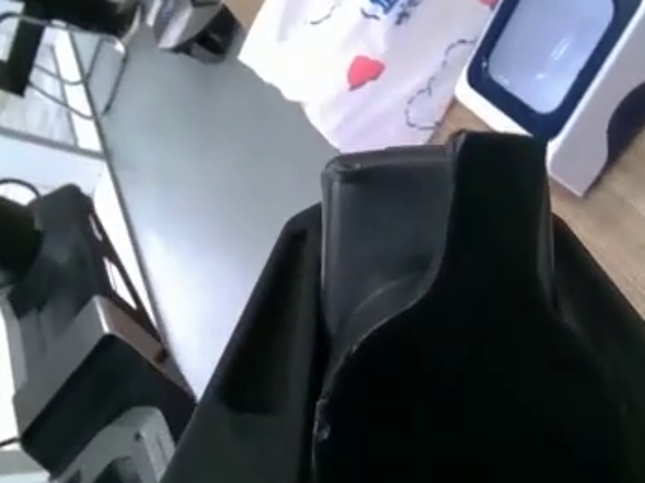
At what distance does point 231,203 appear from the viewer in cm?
217.7

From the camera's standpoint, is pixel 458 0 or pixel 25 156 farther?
pixel 25 156

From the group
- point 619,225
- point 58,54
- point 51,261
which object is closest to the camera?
point 619,225

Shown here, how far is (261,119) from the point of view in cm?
213.8

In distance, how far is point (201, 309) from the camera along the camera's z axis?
2.190 metres

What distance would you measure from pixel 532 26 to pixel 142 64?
10.127 ft

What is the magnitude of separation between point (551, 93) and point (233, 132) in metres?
2.036

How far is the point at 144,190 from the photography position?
2788mm

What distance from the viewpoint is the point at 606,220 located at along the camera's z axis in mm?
328

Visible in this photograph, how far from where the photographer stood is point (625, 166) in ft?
1.071

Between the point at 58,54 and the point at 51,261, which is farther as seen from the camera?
the point at 58,54

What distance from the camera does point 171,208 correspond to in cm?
253.6

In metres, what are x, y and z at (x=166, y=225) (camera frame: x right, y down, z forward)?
(-0.635, -0.066, 2.536)

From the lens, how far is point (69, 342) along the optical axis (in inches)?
20.98

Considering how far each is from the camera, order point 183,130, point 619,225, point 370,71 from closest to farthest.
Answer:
1. point 619,225
2. point 370,71
3. point 183,130

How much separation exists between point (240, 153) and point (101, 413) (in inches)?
68.73

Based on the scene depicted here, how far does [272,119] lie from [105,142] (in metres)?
1.599

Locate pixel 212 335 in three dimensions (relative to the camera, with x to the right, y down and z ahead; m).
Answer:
(-0.369, 0.321, 2.086)

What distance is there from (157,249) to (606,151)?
2.393 metres

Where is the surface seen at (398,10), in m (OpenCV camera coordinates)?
(0.049, -0.145, 0.375)

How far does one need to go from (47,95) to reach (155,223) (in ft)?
4.069

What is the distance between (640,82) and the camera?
0.989 feet

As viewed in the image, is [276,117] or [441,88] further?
[276,117]
